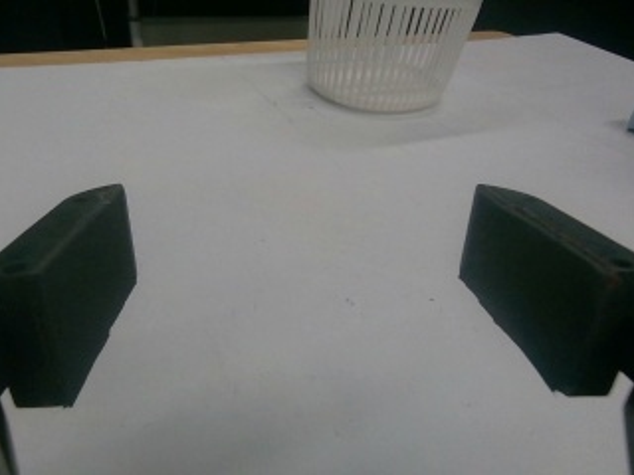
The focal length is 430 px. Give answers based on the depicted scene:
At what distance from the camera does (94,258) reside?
77 millimetres

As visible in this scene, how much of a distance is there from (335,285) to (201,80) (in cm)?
25.7

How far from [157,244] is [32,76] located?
9.52 inches

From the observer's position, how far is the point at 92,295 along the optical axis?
0.251ft

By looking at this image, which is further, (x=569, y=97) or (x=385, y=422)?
(x=569, y=97)

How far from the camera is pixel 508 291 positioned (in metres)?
0.093

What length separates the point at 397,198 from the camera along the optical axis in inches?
10.43

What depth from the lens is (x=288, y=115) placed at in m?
0.334

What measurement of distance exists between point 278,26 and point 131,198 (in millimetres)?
1658

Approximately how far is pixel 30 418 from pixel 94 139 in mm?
191

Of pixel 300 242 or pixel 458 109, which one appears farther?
pixel 458 109

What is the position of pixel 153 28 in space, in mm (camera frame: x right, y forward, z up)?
(-579, 1463, 742)

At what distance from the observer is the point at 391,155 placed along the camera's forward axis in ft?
1.009

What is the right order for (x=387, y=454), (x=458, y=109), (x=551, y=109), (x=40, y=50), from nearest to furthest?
(x=387, y=454), (x=458, y=109), (x=551, y=109), (x=40, y=50)

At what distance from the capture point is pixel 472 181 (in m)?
0.296

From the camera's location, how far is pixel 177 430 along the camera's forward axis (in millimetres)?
136

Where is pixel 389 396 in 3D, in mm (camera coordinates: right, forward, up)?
(26, 161, -59)

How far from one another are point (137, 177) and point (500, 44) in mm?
527

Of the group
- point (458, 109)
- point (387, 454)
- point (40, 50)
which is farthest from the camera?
point (40, 50)

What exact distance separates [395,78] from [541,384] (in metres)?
0.245

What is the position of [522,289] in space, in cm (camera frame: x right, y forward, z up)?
(4.0, 8.9, -1.0)

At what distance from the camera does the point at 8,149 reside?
0.799ft

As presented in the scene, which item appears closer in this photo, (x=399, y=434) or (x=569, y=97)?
(x=399, y=434)
